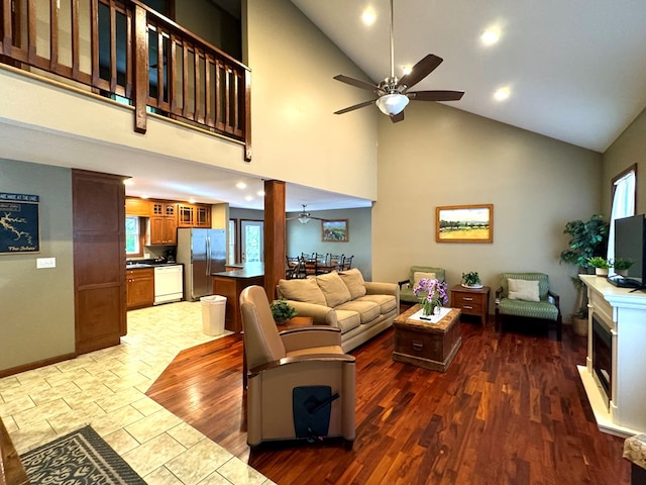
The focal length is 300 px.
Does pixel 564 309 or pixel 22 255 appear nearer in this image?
pixel 22 255

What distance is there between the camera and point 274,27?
3.97 meters

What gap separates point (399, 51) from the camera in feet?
14.1

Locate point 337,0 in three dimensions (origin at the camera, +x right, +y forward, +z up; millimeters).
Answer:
(190, 3885, 3142)

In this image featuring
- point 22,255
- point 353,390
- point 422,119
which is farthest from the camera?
point 422,119

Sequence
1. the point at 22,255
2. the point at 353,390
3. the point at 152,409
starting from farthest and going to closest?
the point at 22,255 > the point at 152,409 > the point at 353,390

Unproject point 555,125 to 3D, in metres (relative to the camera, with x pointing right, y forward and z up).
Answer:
(3.43, 4.40, 1.72)

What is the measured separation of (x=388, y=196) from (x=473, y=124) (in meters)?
2.09

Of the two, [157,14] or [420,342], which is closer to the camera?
[157,14]

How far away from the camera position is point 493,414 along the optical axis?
261 centimetres

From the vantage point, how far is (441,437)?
233cm

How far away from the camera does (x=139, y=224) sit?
684cm

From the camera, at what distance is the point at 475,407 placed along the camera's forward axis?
2719 millimetres

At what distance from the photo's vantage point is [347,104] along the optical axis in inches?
215

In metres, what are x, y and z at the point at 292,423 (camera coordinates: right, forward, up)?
(-0.23, 2.20, -1.34)

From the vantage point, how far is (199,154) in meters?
3.01

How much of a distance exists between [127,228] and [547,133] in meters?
8.39

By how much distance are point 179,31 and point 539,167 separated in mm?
5659

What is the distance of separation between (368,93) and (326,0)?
7.41 feet

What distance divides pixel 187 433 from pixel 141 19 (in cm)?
339

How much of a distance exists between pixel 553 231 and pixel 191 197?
23.2 ft

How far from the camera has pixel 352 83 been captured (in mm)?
2832

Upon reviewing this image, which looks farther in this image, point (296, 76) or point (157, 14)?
point (296, 76)
